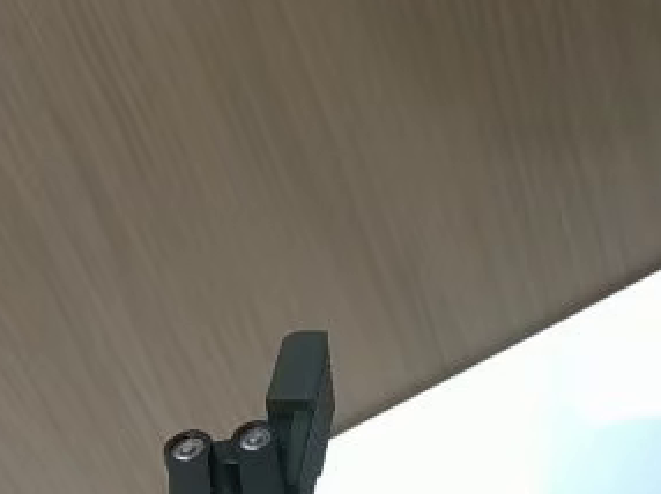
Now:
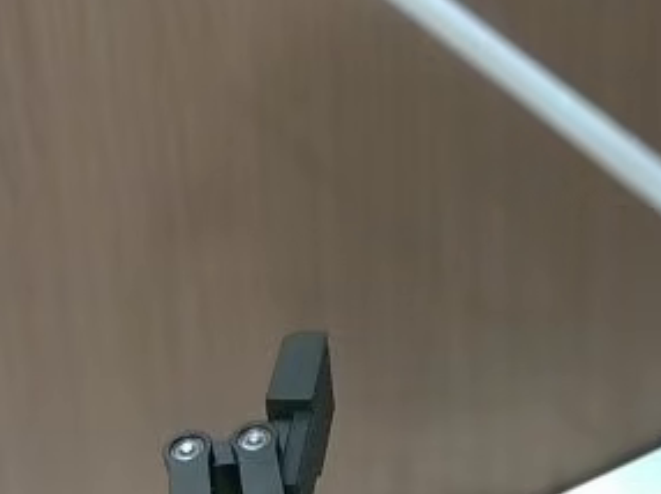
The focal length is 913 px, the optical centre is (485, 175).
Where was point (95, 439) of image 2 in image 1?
[214, 204]
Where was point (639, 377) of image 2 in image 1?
out of view
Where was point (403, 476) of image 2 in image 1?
[564, 217]
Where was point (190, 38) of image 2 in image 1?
out of view
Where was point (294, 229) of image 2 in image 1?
out of view
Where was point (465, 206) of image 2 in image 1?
out of view
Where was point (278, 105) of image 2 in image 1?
out of view
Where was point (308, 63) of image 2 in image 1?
out of view
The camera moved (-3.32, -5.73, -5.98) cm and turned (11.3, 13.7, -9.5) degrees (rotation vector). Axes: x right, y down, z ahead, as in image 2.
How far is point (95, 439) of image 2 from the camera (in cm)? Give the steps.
In image 1: (214, 204)
Lens distortion: small
With the camera's turn undone = (214, 204) rotated by (-11.3, -13.7, 9.5) degrees = (-74, 330)
Disparity in x = -74 - 95 = -169 px
Pixels from centre = -74 - 485 = -559 px
Depth = (focal length * move right - pixels from centre * move ahead) / disparity = (913 * (-3.32) - (-559) * (-5.98)) / (-169) = (-3031.16 - 3342.82) / (-169) = -6373.98 / (-169) = 37.7 cm
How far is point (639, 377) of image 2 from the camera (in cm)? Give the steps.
In image 1: out of view, so can't triangulate
Depth by eye ≈ 57.4 cm
